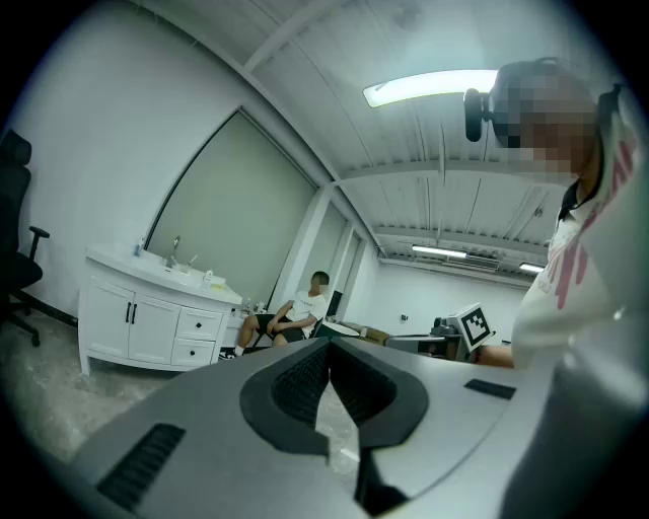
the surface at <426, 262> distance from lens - 387 cm
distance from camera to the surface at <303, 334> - 150 cm
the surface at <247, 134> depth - 136 cm
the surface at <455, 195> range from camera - 180 cm
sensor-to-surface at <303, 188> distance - 219 cm
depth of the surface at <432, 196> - 206 cm
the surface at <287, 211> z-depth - 202 cm
